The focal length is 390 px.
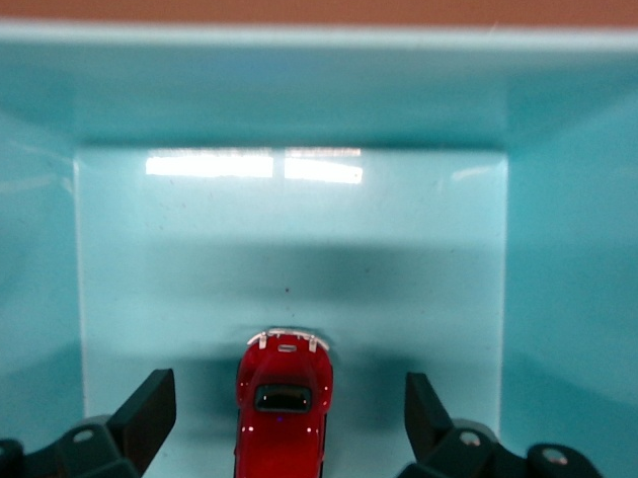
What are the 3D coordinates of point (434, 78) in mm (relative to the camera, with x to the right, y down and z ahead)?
(34, -47, 115)

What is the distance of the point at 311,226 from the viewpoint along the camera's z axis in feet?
0.643

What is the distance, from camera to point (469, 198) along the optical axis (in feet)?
0.648

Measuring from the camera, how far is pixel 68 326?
7.40 inches

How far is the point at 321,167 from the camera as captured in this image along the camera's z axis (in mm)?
194

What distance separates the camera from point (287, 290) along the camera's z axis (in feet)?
0.650

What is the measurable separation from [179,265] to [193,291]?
14mm

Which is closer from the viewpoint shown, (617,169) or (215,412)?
(617,169)

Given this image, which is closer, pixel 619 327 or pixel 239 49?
pixel 239 49

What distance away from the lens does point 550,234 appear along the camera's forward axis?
6.66 inches

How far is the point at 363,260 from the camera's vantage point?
0.198 m

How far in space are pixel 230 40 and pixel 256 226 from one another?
4.33 inches

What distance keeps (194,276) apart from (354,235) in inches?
3.25

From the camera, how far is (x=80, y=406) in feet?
0.644

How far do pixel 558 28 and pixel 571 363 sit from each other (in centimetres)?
16.3

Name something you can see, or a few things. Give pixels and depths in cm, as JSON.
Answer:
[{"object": "red beetle toy", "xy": [284, 399], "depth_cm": 16.4}]

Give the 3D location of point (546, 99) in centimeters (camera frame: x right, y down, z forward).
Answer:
(7.6, -4.7, 13.0)

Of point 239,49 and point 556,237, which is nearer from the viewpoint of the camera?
point 239,49
